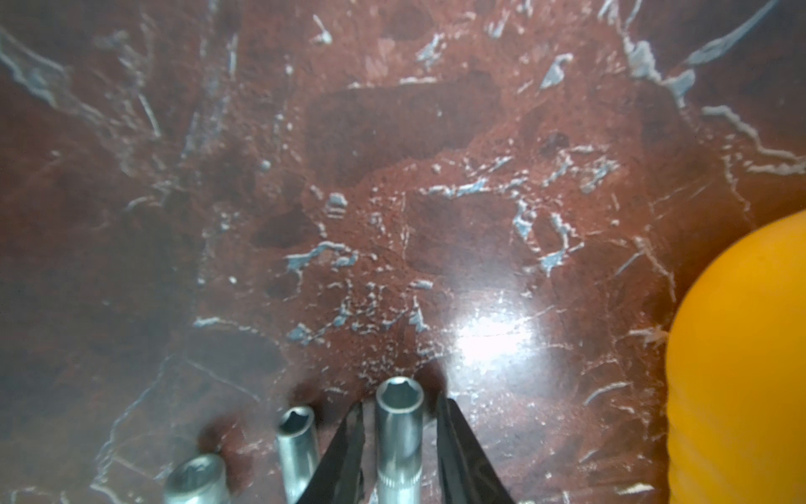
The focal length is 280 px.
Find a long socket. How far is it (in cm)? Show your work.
Location: (399, 396)
Endpoints: (376, 440), (421, 440)
Span in the image = 421 - 376 = 45 px
Real span ≈ 1.4 cm
Distance = focal length × real span / span in the image = 280 × 1.4 / 45 = 8.7 cm
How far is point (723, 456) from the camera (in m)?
0.078
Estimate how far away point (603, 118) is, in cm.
7.9
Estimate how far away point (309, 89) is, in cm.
7.2
